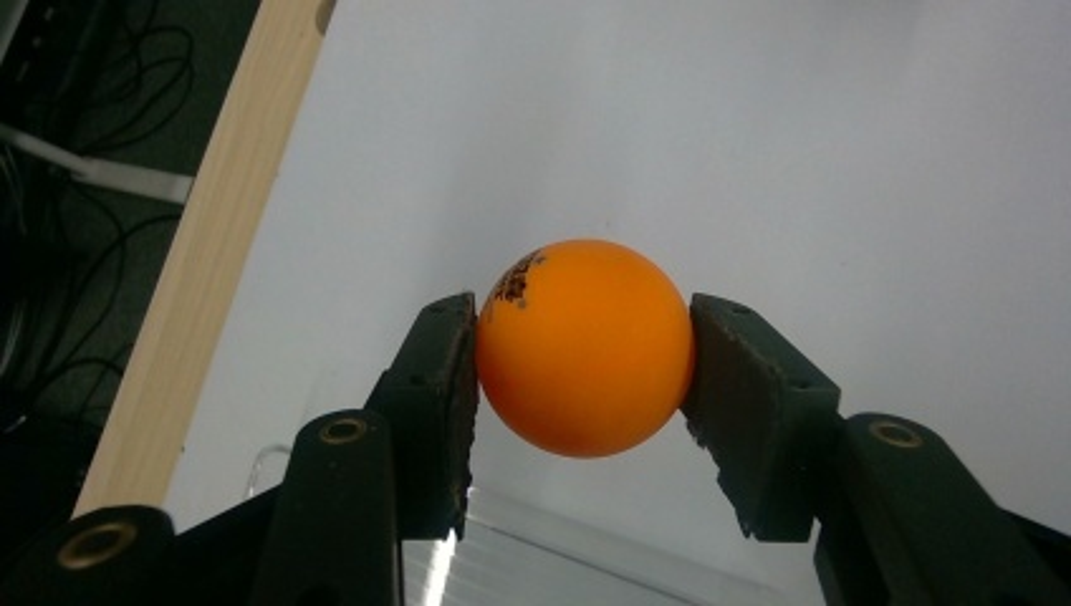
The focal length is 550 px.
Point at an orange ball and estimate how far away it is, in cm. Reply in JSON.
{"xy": [584, 347], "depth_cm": 7.8}
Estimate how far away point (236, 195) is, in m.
0.431
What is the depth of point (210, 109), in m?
1.369
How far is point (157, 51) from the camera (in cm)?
146.0
